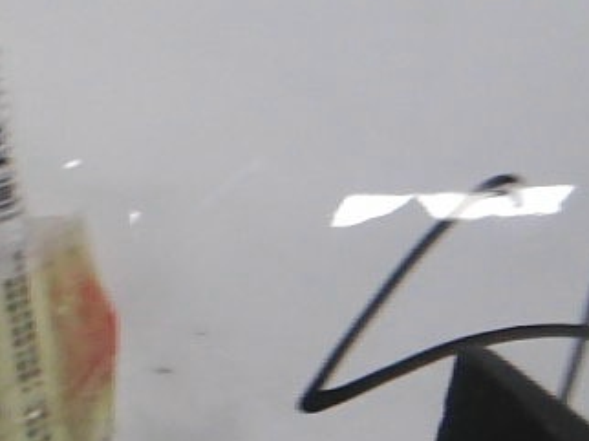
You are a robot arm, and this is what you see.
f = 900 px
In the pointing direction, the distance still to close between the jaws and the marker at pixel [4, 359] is 21 mm.
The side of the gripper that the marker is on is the left.
